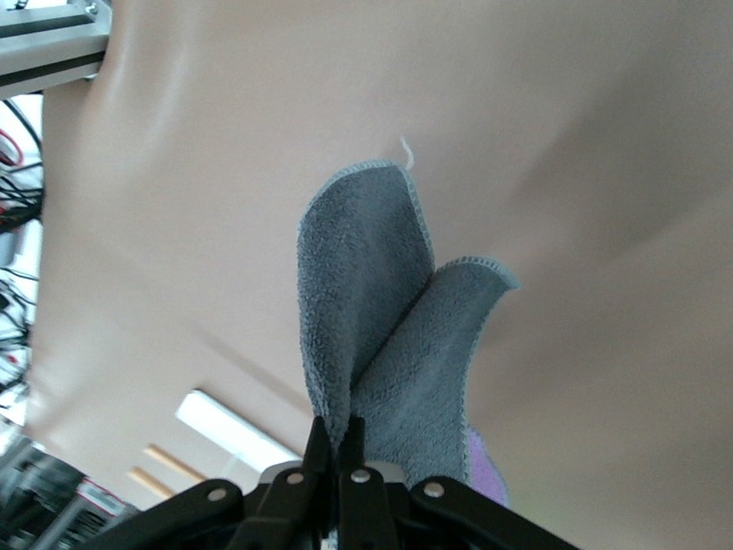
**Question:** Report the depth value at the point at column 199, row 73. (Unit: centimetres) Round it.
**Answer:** Close to 38 cm.

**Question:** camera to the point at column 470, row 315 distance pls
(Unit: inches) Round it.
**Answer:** It's about 8 in away.

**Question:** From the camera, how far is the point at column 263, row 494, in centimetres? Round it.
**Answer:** About 11 cm.

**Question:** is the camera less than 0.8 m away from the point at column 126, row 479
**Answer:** no

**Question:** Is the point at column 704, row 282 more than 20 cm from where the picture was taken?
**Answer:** yes

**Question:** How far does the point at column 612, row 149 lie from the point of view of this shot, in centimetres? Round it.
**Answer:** Maybe 30 cm.

